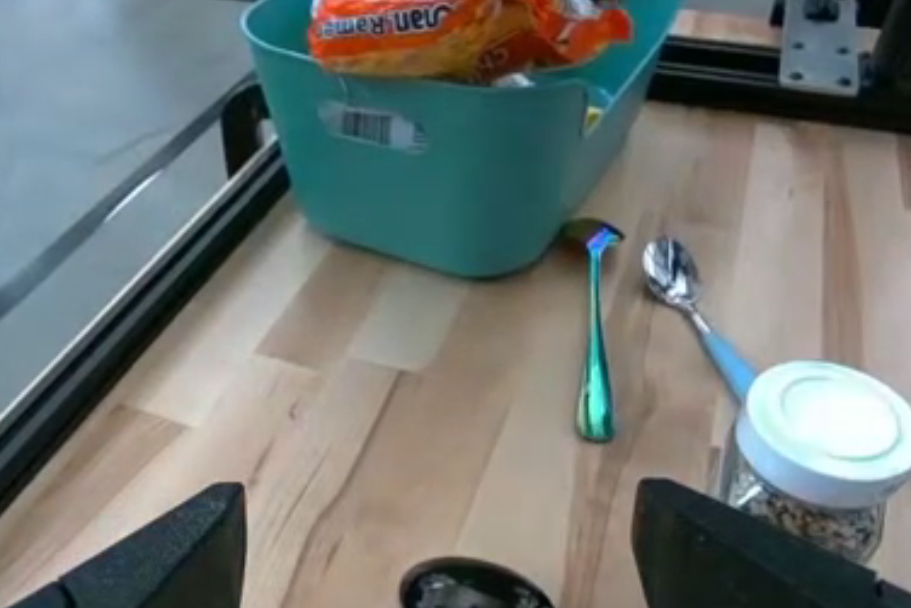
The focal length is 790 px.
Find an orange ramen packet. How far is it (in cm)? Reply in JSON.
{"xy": [461, 20], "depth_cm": 30.7}
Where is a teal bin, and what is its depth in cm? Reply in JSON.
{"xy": [439, 112], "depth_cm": 35.1}
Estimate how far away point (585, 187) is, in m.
0.45
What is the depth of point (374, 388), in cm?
37.8
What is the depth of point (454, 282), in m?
0.43
